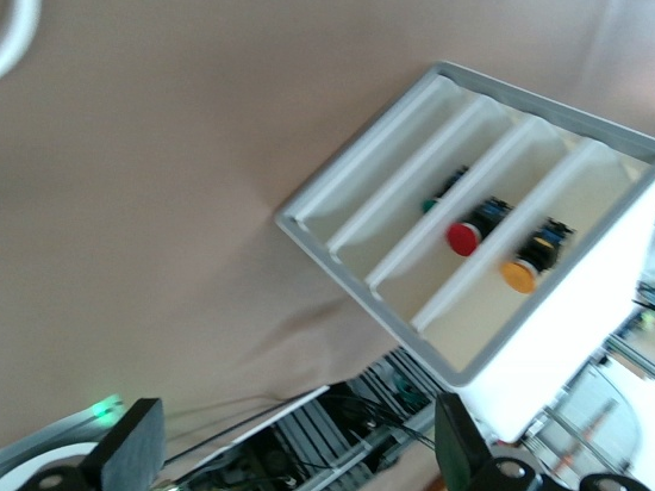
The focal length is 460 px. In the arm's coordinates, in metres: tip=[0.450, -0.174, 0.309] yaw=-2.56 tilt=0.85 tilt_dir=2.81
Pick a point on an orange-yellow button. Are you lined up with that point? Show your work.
Orange-yellow button: pixel (518, 274)
Going straight down, the gripper lands at: (87, 99)
Error right in the image ≈ 0.292 m
Error up in the image ≈ -0.184 m
Image right, in the arm's axes = (cos(yaw), sin(yaw)) = (cos(-2.56), sin(-2.56)) = (-0.836, -0.549)
Image up, in the arm's axes = (-sin(yaw), cos(yaw)) = (0.549, -0.836)
Move = error right · image right + error up · image up = 0.292 · (-0.836, -0.549) + (-0.184) · (0.549, -0.836) = (-0.345, -0.006) m
Target = tip + move = (0.450, -0.174) + (-0.345, -0.006) = (0.105, -0.180) m
Distance to move = √((-0.345)² + (-0.006)²) = 0.345 m
Lined up (within 0.02 m)? 0.345 ≥ 0.02, so no
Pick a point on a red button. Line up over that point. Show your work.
Red button: pixel (462, 238)
Going straight down, the gripper lands at: (87, 99)
Error right in the image ≈ 0.278 m
Error up in the image ≈ -0.173 m
Image right, in the arm's axes = (cos(yaw), sin(yaw)) = (cos(-2.56), sin(-2.56)) = (-0.836, -0.549)
Image up, in the arm's axes = (-sin(yaw), cos(yaw)) = (0.549, -0.836)
Move = error right · image right + error up · image up = 0.278 · (-0.836, -0.549) + (-0.173) · (0.549, -0.836) = (-0.327, -0.008) m
Target = tip + move = (0.450, -0.174) + (-0.327, -0.008) = (0.123, -0.182) m
Distance to move = √((-0.327)² + (-0.008)²) = 0.327 m
Lined up before moving (within 0.02 m)? 0.327 ≥ 0.02, so no
